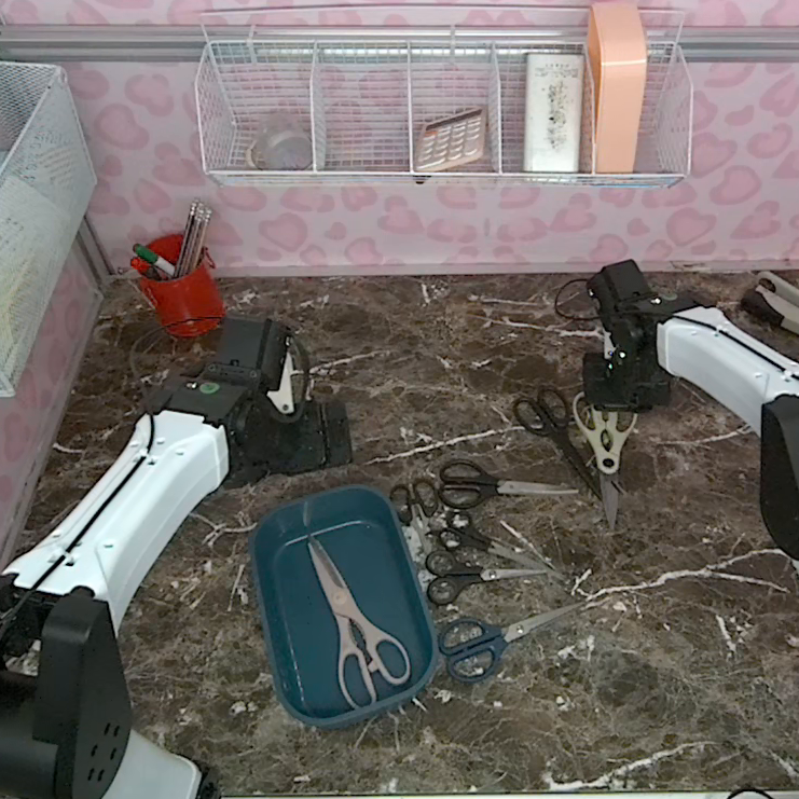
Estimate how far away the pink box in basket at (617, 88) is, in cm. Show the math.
Endpoints: (617, 0), (617, 175)
Physical size ≈ 18.5 cm
Size in the image = 175 − 0 = 175 px
Focal length ≈ 810 px
Distance = focal length × physical size ÷ size in the image = 810 × 18.5 ÷ 175 = 85.6 cm
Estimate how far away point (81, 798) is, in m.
0.446
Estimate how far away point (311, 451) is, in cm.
79.5
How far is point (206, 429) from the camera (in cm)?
59.4
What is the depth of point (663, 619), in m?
0.891
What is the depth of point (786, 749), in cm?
80.7
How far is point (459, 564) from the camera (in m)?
0.932
